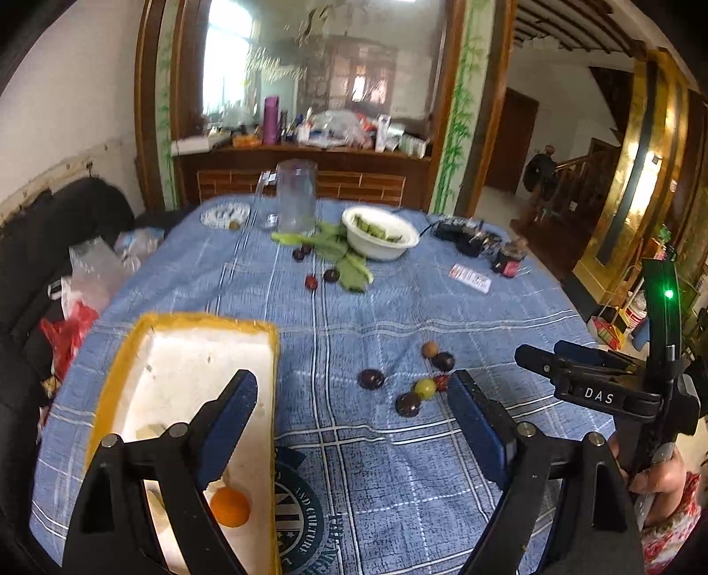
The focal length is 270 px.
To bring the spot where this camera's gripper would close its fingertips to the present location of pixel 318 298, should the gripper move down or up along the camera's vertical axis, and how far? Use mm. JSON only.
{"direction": "up", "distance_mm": 34}

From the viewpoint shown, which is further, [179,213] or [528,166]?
[528,166]

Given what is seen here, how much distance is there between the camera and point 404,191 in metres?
1.164

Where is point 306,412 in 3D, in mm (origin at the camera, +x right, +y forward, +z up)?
(-46, 252, -115)

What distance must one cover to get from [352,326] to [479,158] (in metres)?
1.193

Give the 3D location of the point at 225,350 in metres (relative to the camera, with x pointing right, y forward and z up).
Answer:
(-0.158, 0.307, -0.065)

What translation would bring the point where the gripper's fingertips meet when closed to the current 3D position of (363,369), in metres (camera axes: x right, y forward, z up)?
(0.013, 0.173, -0.047)

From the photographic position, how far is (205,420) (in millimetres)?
72

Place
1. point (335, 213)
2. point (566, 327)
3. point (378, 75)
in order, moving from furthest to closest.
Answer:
1. point (378, 75)
2. point (335, 213)
3. point (566, 327)

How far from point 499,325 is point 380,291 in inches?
8.33

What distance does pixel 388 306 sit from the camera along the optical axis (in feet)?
1.321

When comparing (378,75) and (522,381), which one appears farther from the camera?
(378,75)

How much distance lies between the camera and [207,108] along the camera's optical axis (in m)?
1.018

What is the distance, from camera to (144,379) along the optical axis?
0.819 ft

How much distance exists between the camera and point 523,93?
2920mm

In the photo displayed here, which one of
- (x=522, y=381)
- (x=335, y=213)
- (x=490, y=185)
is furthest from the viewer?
(x=490, y=185)

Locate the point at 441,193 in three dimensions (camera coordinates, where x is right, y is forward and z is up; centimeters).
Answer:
(47.5, 131.8, 55.8)

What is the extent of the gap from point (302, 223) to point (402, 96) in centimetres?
106.3

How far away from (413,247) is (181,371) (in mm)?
485

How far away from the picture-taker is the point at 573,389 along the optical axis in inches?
5.00

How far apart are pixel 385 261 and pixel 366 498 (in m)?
0.401

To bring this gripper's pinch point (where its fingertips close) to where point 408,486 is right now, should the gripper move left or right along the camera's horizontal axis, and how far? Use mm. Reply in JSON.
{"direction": "right", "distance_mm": 53}

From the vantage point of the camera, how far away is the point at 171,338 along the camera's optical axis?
0.963 ft

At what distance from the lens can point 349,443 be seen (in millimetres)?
239

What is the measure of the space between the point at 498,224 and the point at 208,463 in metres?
3.470

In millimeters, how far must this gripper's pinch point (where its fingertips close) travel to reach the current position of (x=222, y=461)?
76

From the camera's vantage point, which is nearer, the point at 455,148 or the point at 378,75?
the point at 378,75
